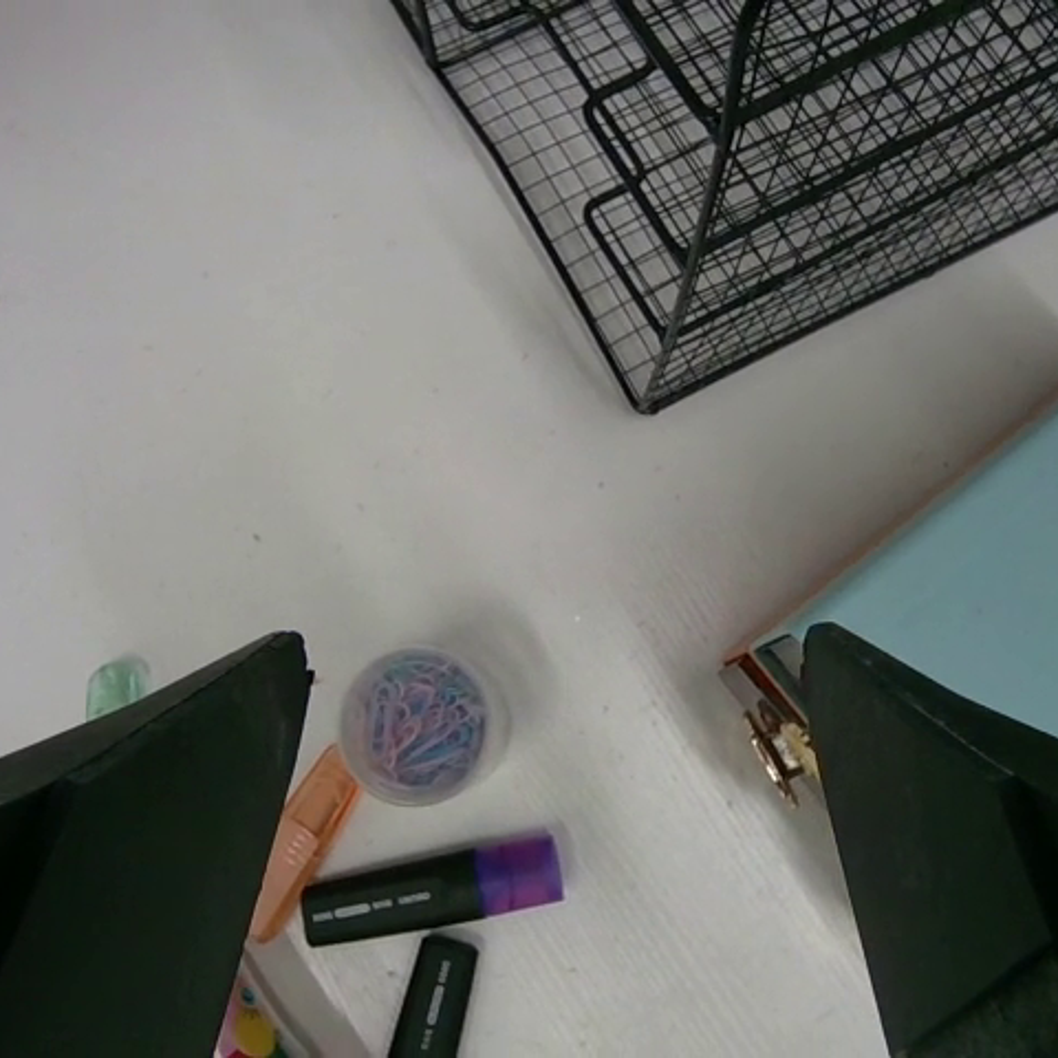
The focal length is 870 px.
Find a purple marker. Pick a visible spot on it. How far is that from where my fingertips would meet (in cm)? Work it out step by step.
Where the fingertips would meet: at (553, 648), depth ≈ 14.9 cm
Purple marker: at (437, 889), depth ≈ 34.5 cm
Ahead = object depth - fingertip depth = 34.5 - 14.9 = 19.6 cm
Right of the fingertips ≈ -5.3 cm
Down from the fingertips ≈ 12.1 cm
Total distance = √(ahead² + right² + down²) = √(19.6² + (-5.3)² + 12.1²) = 23.6 cm
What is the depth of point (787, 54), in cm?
43.1
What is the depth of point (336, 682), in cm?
37.8
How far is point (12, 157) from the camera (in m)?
0.43
